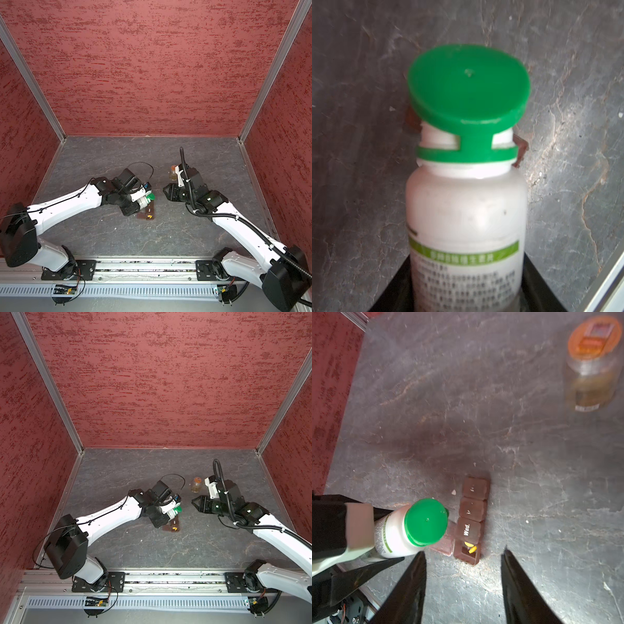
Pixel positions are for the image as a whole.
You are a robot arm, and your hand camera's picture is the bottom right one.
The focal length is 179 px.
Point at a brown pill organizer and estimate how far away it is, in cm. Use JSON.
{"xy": [471, 523], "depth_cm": 25.7}
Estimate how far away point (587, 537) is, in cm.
20.3
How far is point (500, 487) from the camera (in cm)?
26.8
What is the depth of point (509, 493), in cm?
25.9
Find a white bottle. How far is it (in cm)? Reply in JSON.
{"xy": [400, 535], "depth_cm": 17.9}
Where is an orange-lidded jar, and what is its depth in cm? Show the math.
Position in the image: (592, 364)
Edge pixels: (565, 359), (621, 367)
Span in the image = √((621 - 565)² + (367 - 359)²) = 57 px
Physical span ≈ 5.1 cm
Distance from the camera = focal length × physical span / span in the image = 179 × 5.1 / 57 = 16.0 cm
